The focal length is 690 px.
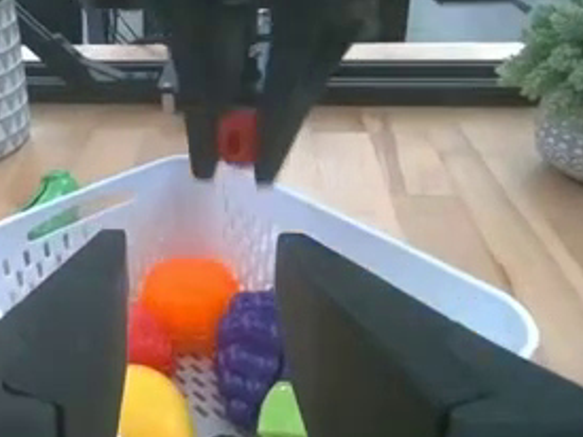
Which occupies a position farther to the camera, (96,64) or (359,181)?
(96,64)

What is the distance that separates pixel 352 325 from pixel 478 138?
550 mm

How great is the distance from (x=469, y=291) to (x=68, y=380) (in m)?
0.243

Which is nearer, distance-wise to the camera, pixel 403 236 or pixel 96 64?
pixel 403 236

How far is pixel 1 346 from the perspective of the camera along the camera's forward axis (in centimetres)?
6.5

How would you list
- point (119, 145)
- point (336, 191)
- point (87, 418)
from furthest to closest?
point (119, 145), point (336, 191), point (87, 418)

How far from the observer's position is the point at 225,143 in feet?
0.905

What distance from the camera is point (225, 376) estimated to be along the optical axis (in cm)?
31.1

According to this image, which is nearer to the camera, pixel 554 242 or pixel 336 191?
pixel 554 242

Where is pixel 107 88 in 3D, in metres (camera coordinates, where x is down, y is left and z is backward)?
(-0.127, 0.178, -0.643)

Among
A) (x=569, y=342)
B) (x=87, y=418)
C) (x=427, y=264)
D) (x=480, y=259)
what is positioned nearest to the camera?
(x=87, y=418)

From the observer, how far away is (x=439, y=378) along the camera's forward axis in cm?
7.0

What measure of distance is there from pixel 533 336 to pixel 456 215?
0.240 meters

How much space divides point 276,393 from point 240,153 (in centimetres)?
9.8

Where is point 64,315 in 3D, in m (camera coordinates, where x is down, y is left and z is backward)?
(0.011, 0.025, -0.073)

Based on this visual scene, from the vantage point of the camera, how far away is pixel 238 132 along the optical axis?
0.909 ft

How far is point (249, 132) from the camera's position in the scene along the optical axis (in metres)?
0.276

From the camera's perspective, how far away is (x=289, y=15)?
249 millimetres

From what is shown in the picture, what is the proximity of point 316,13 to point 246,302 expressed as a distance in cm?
13.8

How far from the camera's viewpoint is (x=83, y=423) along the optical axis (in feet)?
0.226

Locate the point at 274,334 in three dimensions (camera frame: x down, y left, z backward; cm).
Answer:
(5.1, 0.9, -31.4)

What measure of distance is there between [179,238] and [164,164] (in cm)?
4.1

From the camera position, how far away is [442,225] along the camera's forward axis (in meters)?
0.486
